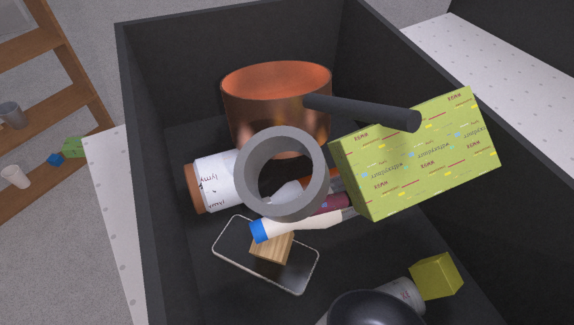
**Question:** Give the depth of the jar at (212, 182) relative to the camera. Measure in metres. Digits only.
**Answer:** 0.467

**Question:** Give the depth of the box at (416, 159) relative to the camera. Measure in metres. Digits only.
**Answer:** 0.326

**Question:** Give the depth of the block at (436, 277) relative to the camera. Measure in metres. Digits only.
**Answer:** 0.386

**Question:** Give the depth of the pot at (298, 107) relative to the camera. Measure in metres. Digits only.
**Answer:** 0.429

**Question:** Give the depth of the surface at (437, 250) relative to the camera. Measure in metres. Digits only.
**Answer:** 0.494

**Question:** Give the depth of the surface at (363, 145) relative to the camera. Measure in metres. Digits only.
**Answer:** 0.322

